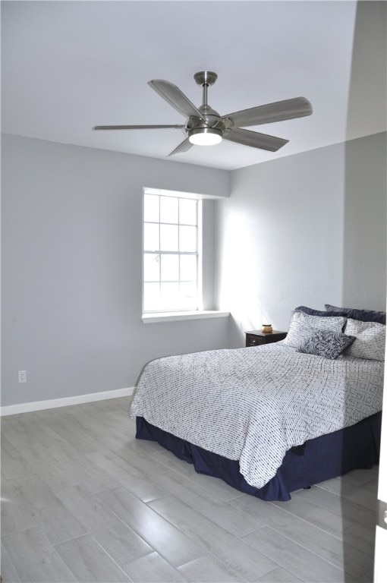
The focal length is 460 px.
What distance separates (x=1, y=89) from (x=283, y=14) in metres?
2.09

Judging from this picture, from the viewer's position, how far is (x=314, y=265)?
5000mm

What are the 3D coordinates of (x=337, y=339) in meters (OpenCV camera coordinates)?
(1.24, 0.42, 3.99)

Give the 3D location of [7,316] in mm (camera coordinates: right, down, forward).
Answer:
(-1795, 239, 4473)

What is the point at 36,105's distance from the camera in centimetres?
367

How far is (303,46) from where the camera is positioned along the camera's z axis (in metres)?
2.68

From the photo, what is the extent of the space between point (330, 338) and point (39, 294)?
2842mm

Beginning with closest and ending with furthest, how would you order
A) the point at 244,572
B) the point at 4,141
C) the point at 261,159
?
the point at 244,572 → the point at 4,141 → the point at 261,159

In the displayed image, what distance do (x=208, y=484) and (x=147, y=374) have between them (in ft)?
3.57

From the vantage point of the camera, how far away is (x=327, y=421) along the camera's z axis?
3.03m

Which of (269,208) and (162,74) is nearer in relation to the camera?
(162,74)

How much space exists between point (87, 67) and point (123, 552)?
2.85m

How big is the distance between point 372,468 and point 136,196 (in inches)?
143

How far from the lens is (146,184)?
5.36 meters

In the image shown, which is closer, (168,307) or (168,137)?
(168,137)

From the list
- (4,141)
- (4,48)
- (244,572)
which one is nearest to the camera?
(244,572)

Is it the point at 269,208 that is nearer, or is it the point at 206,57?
the point at 206,57

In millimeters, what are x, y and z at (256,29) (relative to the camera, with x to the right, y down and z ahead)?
(338, -1416, 2496)

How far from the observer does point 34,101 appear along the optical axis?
3.59m

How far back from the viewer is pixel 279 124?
4.09 m

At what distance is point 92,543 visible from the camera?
2391 mm

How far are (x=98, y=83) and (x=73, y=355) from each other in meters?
2.76

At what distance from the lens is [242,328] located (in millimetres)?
5992
